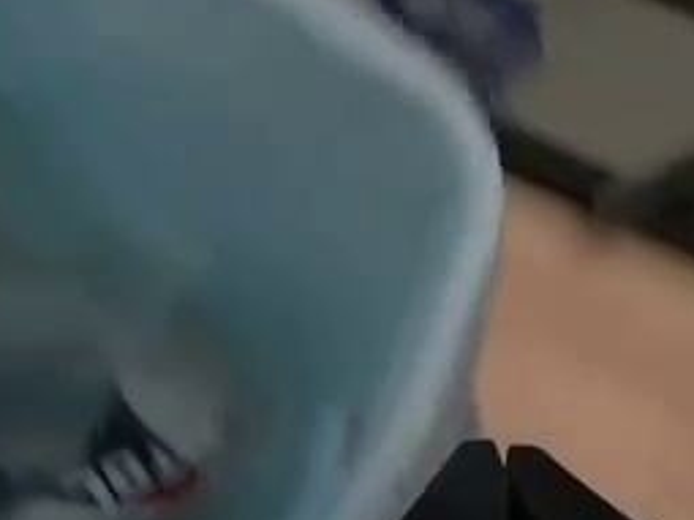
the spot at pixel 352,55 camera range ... 17.5 cm
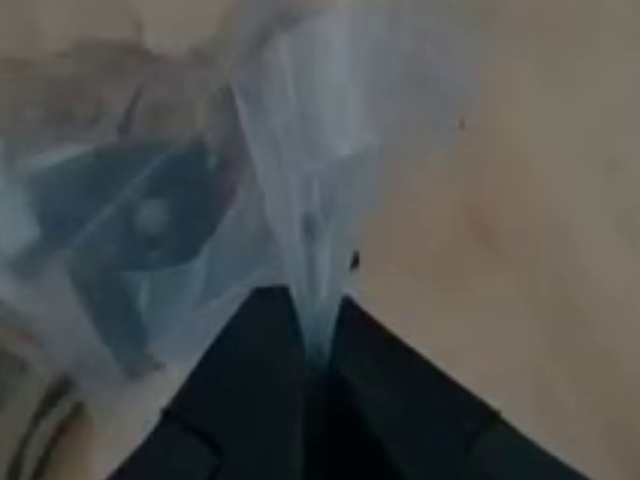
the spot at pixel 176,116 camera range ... 33.4 cm
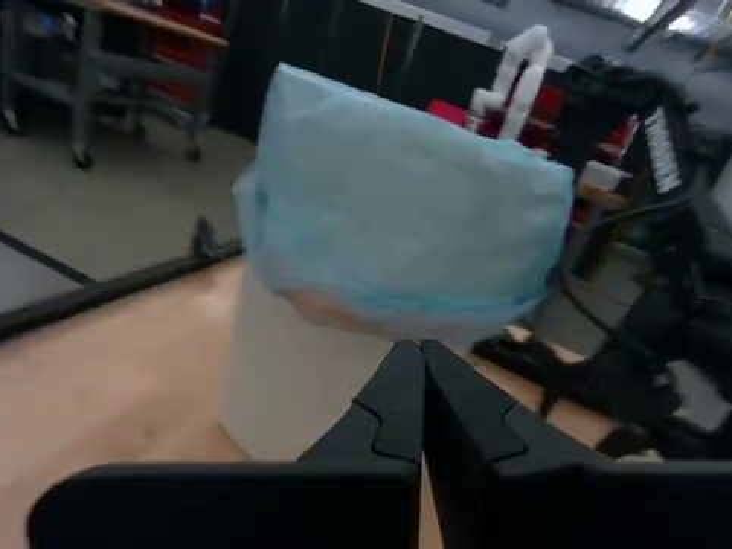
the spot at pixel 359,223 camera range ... 28.1 cm
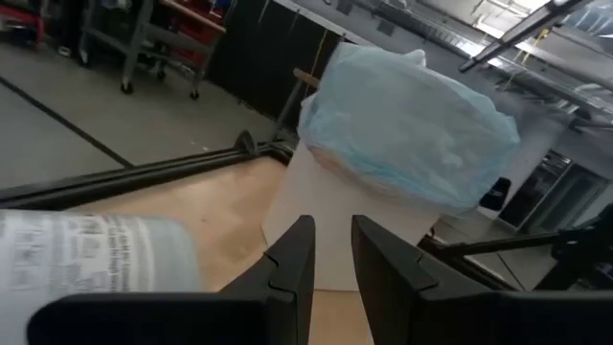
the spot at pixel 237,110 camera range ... 436.2 cm
